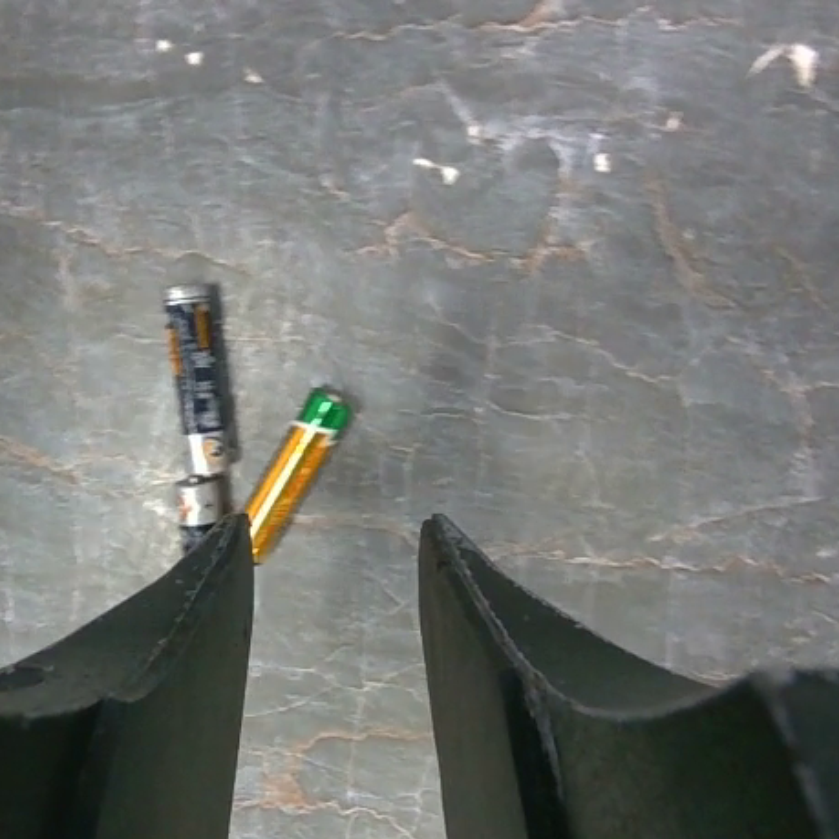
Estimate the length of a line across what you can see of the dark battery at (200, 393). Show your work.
True size ≈ 4.2 cm
Edges: (188, 286), (210, 473)
Size in the image = √((210 - 188)² + (473 - 286)²) = 188 px
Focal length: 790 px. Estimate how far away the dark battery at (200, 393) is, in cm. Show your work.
Distance = focal length × true size / size in the image = 790 × 4.2 / 188 = 17.6 cm
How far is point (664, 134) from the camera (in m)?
0.161
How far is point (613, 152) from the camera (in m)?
0.163
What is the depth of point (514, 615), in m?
0.095
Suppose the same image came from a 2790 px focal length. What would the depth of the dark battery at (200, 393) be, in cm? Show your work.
Distance = focal length × true size / size in the image = 2790 × 4.2 / 188 = 62.3 cm
